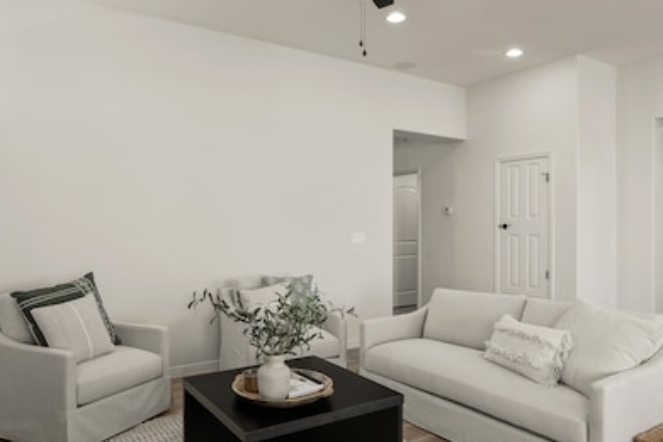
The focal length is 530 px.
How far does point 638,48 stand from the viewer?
16.7 feet

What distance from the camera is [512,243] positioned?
584cm

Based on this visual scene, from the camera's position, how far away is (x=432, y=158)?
270 inches

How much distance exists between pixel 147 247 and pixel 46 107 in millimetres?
1251

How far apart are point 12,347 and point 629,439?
10.5 feet

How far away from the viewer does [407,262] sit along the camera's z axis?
7866mm

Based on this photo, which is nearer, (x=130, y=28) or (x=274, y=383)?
(x=274, y=383)

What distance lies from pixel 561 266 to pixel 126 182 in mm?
4163

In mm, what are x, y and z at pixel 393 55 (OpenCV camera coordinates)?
(603, -1618, 5250)

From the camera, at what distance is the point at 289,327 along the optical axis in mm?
2438

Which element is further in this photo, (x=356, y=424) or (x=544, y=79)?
(x=544, y=79)

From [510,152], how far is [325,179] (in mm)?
2135

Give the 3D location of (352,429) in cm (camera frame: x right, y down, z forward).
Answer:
(10, 103, 261)

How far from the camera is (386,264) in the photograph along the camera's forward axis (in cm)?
568

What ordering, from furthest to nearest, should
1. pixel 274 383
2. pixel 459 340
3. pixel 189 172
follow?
pixel 189 172 > pixel 459 340 > pixel 274 383

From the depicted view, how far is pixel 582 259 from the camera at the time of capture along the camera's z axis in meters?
5.28

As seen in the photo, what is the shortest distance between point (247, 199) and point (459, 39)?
93.8 inches

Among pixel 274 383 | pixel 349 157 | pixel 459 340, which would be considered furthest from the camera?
pixel 349 157

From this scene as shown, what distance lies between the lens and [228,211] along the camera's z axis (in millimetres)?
4619

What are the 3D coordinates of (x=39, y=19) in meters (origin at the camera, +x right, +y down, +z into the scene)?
(-2.11, -1.45, 3.83)

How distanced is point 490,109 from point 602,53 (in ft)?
4.08

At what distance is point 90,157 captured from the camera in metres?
4.02

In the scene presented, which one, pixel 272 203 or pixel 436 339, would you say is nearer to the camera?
pixel 436 339
